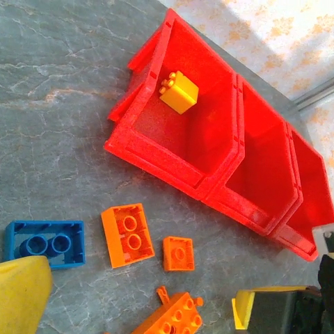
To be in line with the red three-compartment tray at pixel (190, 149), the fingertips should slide 8 millimetres to the right.
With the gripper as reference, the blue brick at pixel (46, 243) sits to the left.
